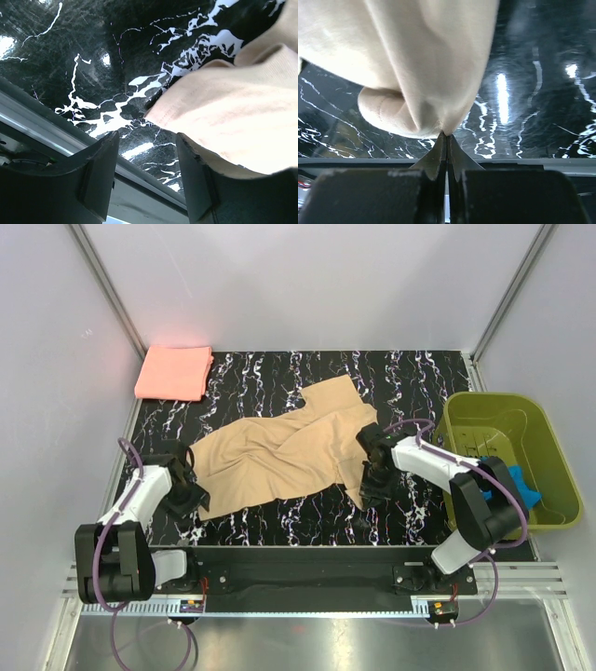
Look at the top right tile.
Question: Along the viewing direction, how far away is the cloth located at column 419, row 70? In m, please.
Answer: 0.107 m

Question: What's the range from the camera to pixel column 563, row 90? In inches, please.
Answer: 5.0 in

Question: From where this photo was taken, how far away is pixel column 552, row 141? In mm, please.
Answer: 180 mm

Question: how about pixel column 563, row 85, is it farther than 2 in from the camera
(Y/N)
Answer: Y

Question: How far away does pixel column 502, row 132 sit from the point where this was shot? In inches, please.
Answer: 6.9 in

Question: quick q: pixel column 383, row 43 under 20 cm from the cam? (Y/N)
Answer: Y

